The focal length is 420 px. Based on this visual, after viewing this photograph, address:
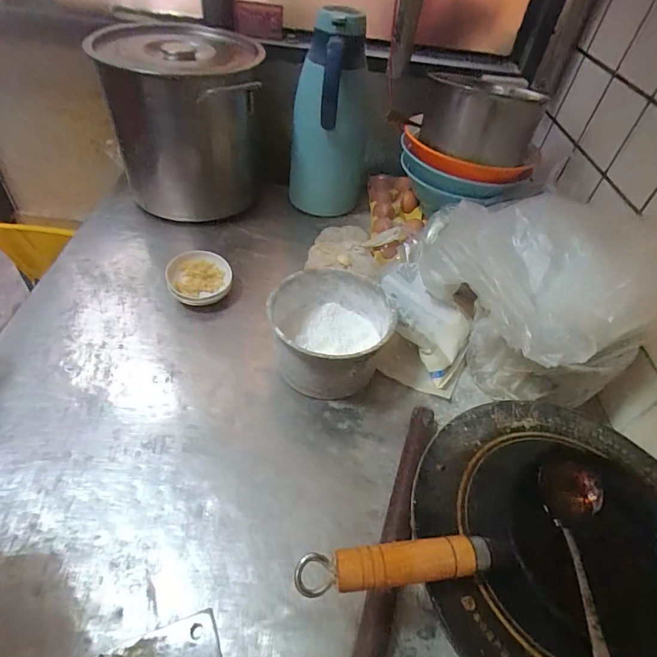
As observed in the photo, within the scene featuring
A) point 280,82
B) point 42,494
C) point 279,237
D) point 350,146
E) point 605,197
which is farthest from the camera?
point 350,146

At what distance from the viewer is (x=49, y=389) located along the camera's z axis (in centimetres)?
50.0

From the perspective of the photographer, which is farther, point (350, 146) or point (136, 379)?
point (350, 146)

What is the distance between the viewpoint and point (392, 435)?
50.0cm

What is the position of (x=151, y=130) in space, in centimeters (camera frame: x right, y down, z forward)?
(-30.8, -34.5, 72.6)

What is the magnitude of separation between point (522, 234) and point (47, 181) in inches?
39.13

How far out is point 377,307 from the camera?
1.803ft

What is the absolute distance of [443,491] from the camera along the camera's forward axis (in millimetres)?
386

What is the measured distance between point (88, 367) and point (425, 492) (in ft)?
1.415

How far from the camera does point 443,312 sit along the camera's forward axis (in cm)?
58.8

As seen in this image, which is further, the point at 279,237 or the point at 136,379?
the point at 279,237

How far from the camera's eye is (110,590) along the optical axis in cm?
37.1

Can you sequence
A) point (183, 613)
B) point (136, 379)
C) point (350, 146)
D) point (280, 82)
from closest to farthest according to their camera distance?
point (183, 613) → point (136, 379) → point (280, 82) → point (350, 146)

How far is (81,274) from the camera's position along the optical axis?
62.7 centimetres

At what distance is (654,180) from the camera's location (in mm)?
512

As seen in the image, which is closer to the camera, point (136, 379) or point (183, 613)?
point (183, 613)

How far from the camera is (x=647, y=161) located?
527 millimetres

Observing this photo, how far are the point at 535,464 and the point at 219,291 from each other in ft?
1.501

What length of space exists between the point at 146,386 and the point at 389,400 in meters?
0.306

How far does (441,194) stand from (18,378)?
2.112 ft

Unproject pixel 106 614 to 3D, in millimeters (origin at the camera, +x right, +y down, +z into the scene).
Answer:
(-190, 246, 358)

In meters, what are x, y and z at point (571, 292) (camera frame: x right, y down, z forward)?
(0.280, -0.041, 0.483)

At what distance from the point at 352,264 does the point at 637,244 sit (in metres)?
0.364
